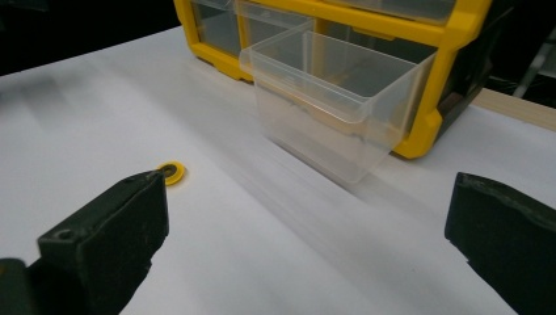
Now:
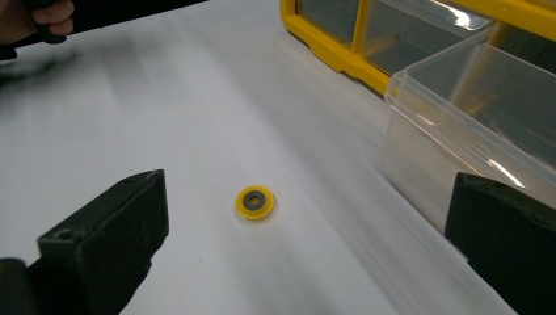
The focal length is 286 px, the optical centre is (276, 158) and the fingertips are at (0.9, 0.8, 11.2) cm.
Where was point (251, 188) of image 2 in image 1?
[165, 163]
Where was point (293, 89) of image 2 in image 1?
[201, 96]
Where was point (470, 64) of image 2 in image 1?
[305, 48]
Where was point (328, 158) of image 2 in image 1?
[229, 136]
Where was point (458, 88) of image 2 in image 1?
[306, 65]
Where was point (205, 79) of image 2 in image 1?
[124, 99]
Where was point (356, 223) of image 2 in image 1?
[251, 174]
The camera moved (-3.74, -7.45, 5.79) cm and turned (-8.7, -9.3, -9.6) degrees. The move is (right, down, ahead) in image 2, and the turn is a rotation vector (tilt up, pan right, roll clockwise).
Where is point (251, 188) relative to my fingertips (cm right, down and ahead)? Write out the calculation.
Match in image 1: (165, 163)
Lens distortion: small
With the camera's turn undone = (165, 163) rotated by (8.7, 9.3, 9.6) degrees = (219, 106)
Shift in y = 106 - 188 = -82 px
Pixels from centre = 106 - 158 = -52 px
Depth = (focal length * move down - pixels from centre * move ahead) / shift = (286 * (-7.45) - (-52) * 5.79) / (-82) = (-2130.7 - (-301.08)) / (-82) = -1829.62 / (-82) = 22.3 cm
Right of the camera = (x - centre x) * depth / focal length = (251 - 276) * 22.3 / 286 = -1.9 cm
Down from the camera = (y - centre y) * depth / focal length = (188 - 158) * 22.3 / 286 = 2.3 cm
Offset = (right, down, depth) - fingertips = (-1.9, 2.3, 22.3) - (0.9, 0.8, 11.2) = (-2.8, 1.5, 11.1) cm
If I closed now, would that point be between the fingertips? no
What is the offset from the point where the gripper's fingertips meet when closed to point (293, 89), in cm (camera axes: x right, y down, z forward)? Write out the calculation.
Match in image 1: (201, 96)
Lens distortion: small
With the camera's turn undone = (201, 96) rotated by (8.7, 9.3, 9.6) degrees = (262, 43)
Shift in y = 43 - 89 = -46 px
Pixels from centre = 43 - 158 = -115 px
Depth = (focal length * move down - pixels from centre * move ahead) / shift = (286 * (-7.45) - (-115) * 5.79) / (-46) = (-2130.7 - (-665.85)) / (-46) = -1464.85 / (-46) = 31.8 cm
Right of the camera = (x - centre x) * depth / focal length = (293 - 276) * 31.8 / 286 = 1.9 cm
Down from the camera = (y - centre y) * depth / focal length = (89 - 158) * 31.8 / 286 = -7.7 cm
Offset = (right, down, depth) - fingertips = (1.9, -7.7, 31.8) - (0.9, 0.8, 11.2) = (1.0, -8.5, 20.6) cm
If I closed now, would that point be between the fingertips? no
